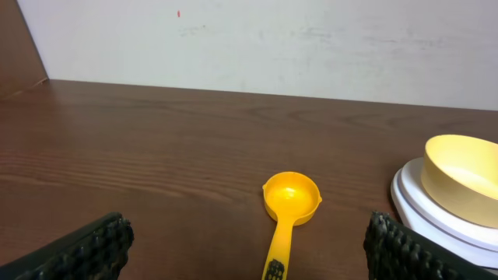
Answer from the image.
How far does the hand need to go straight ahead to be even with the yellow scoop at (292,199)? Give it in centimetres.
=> 17.7 centimetres
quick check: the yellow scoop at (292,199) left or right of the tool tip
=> Right
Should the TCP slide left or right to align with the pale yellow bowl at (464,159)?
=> Right
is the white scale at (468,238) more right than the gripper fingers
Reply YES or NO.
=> YES
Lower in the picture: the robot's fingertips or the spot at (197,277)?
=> The spot at (197,277)
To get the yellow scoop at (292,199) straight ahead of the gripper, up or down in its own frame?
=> Down
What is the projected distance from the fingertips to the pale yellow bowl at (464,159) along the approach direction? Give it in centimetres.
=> 19.9 centimetres
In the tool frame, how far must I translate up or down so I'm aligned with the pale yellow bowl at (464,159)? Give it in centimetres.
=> 8.7 centimetres down
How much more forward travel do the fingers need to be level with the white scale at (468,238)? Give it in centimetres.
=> 11.1 centimetres
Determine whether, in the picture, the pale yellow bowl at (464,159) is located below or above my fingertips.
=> Above
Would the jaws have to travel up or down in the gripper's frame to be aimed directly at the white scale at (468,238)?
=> Down
